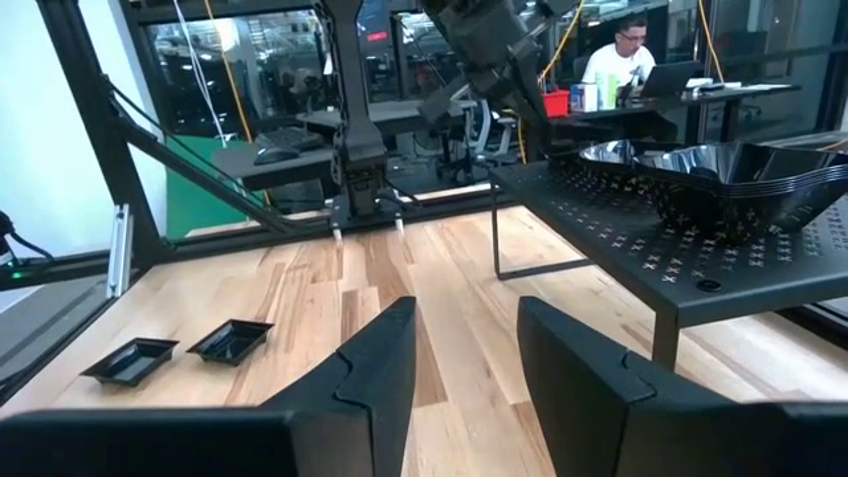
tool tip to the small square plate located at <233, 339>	42 cm
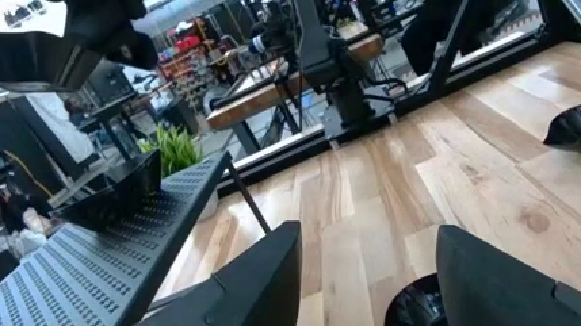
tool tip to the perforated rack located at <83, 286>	30 cm
